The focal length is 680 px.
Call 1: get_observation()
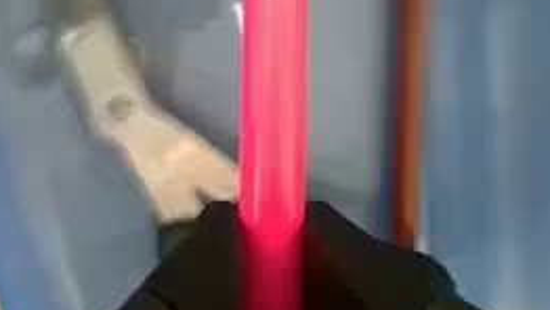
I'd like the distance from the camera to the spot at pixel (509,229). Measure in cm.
approximately 20.8 cm
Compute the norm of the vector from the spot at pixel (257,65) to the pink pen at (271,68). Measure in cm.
approximately 0.2 cm
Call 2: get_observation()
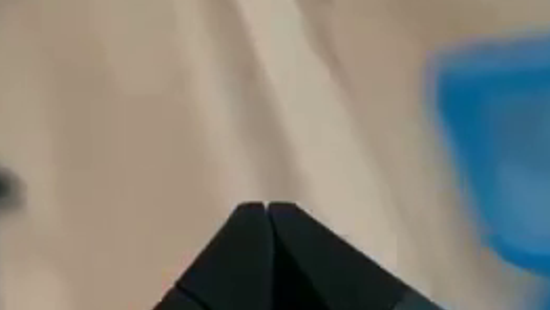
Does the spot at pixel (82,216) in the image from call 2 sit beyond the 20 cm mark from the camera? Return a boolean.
true
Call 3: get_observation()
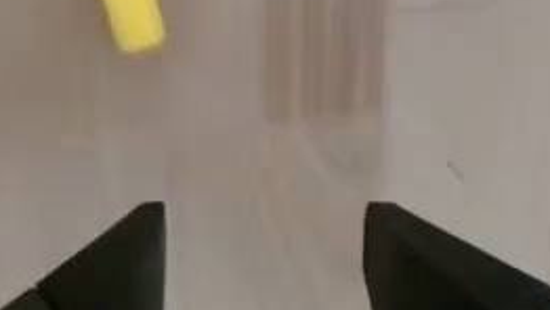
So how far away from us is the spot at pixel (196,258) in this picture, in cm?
approximately 14.1 cm
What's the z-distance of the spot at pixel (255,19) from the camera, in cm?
approximately 12.4 cm
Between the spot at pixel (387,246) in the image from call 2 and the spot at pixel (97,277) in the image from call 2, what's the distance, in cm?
approximately 15.1 cm
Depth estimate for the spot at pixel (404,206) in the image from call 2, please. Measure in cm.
approximately 36.8 cm
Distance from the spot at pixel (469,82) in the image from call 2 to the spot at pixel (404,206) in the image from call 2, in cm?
approximately 8.4 cm
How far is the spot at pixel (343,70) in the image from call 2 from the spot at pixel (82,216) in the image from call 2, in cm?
approximately 17.3 cm
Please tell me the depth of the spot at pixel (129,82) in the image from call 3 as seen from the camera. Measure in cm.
approximately 12.1 cm
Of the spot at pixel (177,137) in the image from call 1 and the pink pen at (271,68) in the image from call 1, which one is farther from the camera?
the spot at pixel (177,137) in the image from call 1
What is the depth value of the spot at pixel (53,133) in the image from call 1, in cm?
approximately 15.6 cm
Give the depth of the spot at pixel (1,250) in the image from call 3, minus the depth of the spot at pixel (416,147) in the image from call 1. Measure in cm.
-6.1 cm
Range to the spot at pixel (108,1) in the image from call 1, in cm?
approximately 14.9 cm
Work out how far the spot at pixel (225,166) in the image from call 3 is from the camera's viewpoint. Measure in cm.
approximately 13.5 cm
